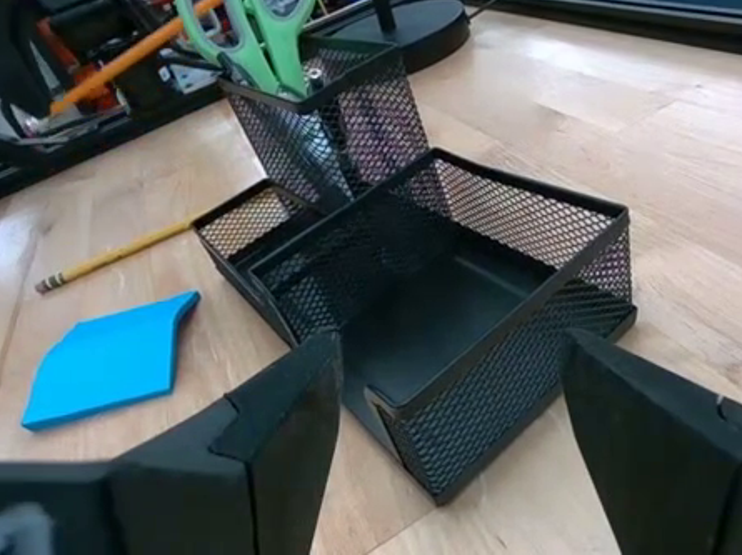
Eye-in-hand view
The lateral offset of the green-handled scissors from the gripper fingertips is 0.076 m to the left.
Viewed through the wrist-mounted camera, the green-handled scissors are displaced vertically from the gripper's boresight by 0.047 m up.
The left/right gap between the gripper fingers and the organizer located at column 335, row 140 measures 0.038 m to the left.
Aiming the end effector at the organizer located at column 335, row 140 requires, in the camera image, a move up.
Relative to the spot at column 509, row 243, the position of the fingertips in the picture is lower.
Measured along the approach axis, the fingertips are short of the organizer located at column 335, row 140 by 0.137 m.
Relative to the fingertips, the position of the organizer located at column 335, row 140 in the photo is higher.
